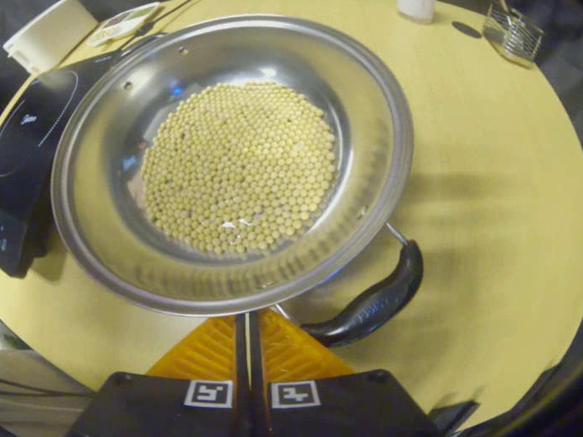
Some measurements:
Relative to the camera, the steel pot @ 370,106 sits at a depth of 18 cm.
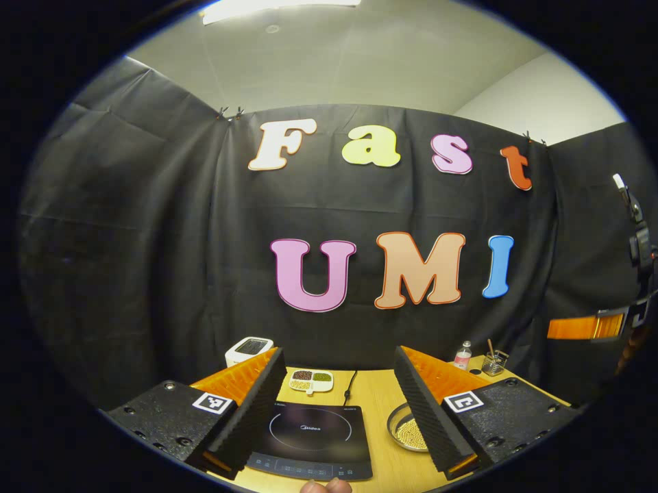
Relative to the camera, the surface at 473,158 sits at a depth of 73 cm.
